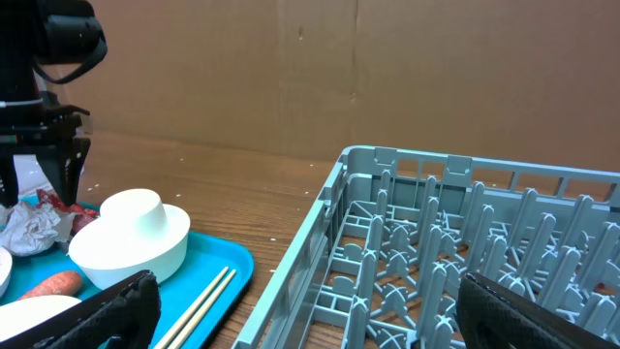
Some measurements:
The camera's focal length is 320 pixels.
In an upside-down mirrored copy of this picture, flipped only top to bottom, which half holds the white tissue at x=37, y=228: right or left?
left
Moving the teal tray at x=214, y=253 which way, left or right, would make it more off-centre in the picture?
left
